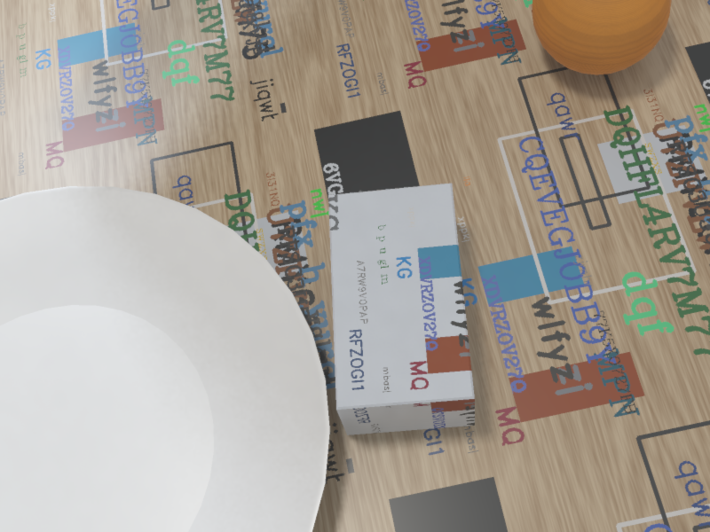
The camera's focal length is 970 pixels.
[request] how far between the spot at pixel (602, 230) and the spot at pixel (182, 357)
(in centimeters)
[reply] 20.6cm.
[request] how far between the box at (398, 311) and the spot at pixel (339, 246)
(in centimeters)
[reply] 4.2cm.
[request] how far between the spot at pixel (587, 1) and the spot at pixel (170, 462)
(in centimeters)
[reply] 28.3cm.
[request] how far between the spot at pixel (284, 290) and the spot at pixel (432, 176)
(in centimeters)
[reply] 10.1cm.
[request] Report the depth value at the spot at pixel (339, 246). (in centimeters)
[reply] 42.9cm.
[request] Find out if the box at (398, 311) is farther than 30cm from the camera
[reply] Yes.
